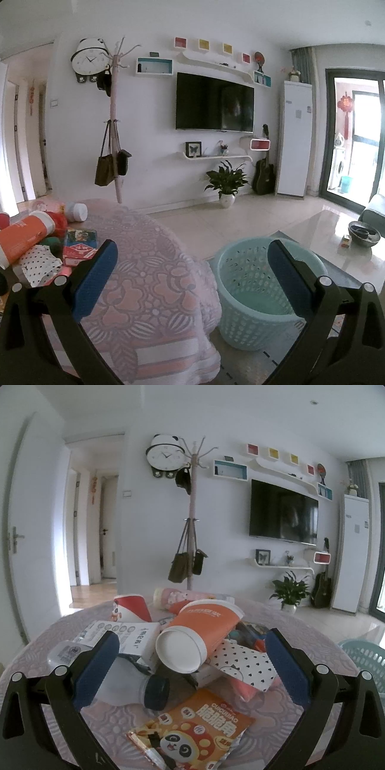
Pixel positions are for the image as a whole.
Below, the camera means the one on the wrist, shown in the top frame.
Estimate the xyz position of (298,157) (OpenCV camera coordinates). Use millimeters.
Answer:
(1510, -501, 2256)

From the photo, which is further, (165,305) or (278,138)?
(278,138)

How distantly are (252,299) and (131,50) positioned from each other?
1.907 meters

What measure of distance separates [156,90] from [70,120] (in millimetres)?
896

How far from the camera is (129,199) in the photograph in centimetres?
183.0

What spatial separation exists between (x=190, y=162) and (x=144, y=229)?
172.3 cm

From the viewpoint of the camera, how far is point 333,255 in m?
0.668

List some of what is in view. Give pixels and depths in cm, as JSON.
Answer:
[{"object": "green basket", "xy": [254, 299], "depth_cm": 43.6}]

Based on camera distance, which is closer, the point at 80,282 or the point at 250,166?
the point at 80,282

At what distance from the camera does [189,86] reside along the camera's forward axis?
1677mm

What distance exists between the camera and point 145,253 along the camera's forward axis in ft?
0.894

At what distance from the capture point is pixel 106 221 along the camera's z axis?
0.357 meters

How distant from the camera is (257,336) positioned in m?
0.268

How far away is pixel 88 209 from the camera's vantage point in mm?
402

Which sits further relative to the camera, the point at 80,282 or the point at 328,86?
the point at 328,86

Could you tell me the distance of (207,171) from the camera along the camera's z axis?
2.139 m

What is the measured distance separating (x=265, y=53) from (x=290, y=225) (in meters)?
2.444

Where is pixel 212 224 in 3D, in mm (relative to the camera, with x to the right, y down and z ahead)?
(201, 314, 1766)
